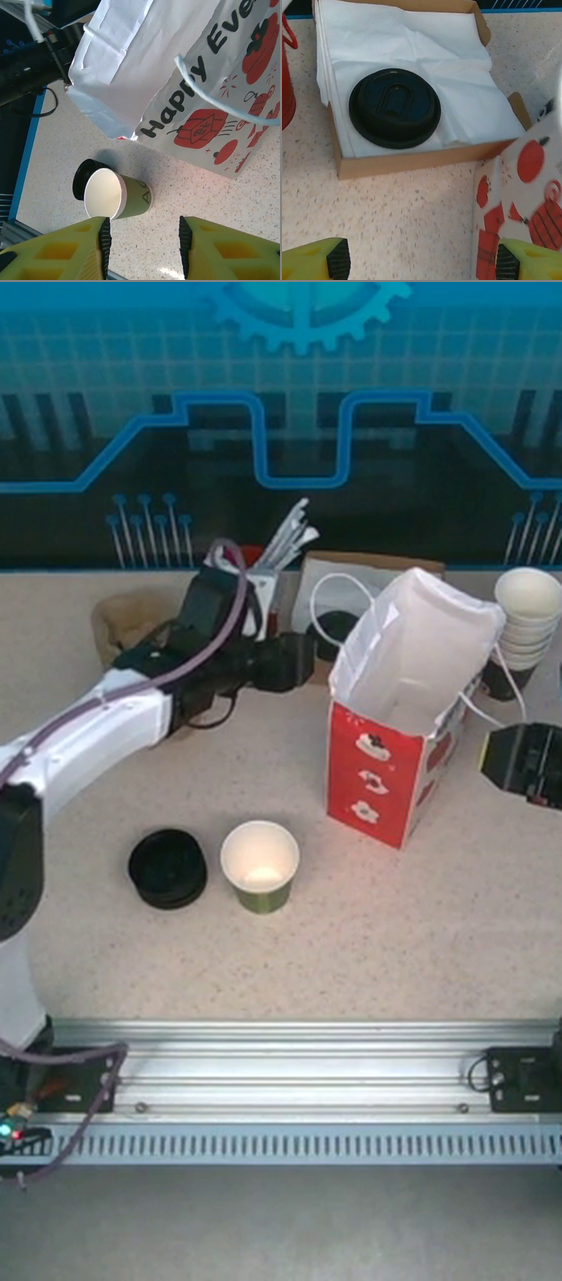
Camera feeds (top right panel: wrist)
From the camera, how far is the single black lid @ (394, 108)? 252 mm
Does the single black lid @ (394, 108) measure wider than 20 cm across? No
